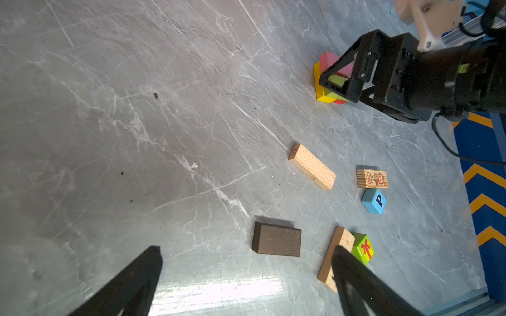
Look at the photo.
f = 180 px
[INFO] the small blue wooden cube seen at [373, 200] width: 1.5 inches
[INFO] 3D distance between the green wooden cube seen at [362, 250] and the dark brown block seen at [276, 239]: 5.6 inches
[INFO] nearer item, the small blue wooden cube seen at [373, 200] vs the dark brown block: The dark brown block
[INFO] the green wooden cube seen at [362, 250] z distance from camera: 10.0 inches
